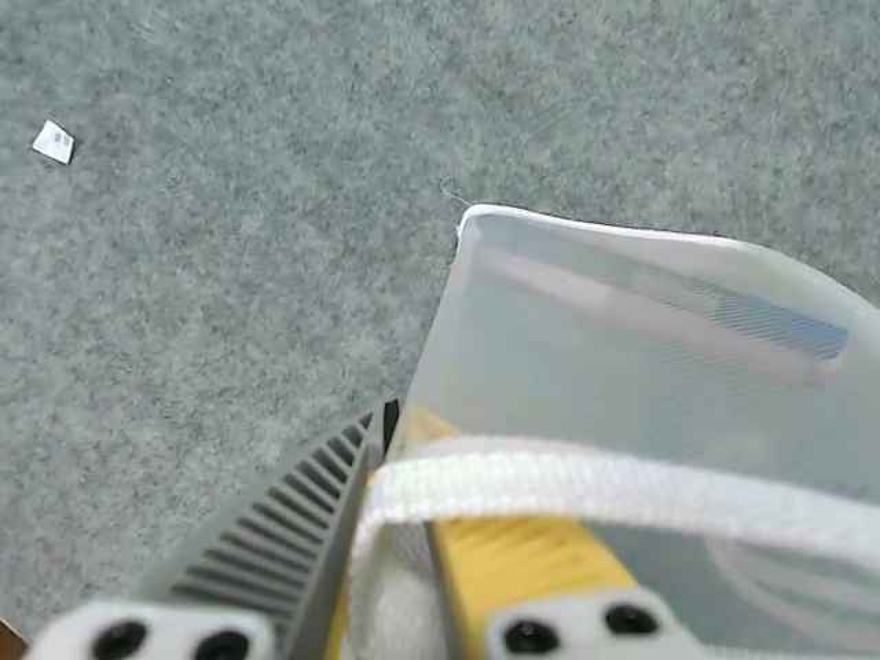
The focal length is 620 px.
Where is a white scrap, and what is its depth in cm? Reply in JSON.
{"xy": [54, 142], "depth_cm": 24.4}
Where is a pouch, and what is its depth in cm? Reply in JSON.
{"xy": [605, 332], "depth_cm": 19.4}
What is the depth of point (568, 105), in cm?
26.7
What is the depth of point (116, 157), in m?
0.248
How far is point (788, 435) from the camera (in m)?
0.193
